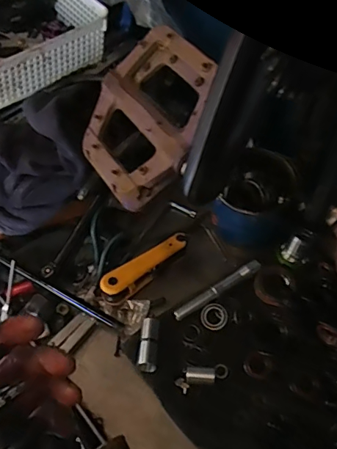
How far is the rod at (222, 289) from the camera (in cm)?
58.0
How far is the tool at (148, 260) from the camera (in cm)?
58.4
